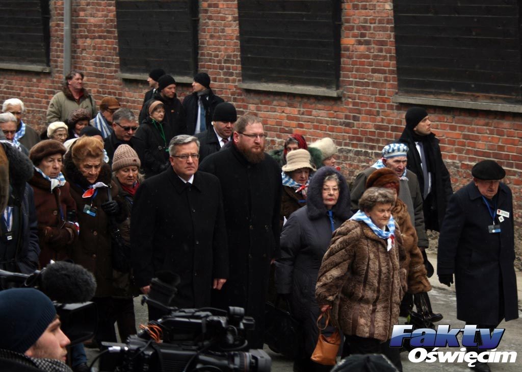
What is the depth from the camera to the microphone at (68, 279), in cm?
864.8
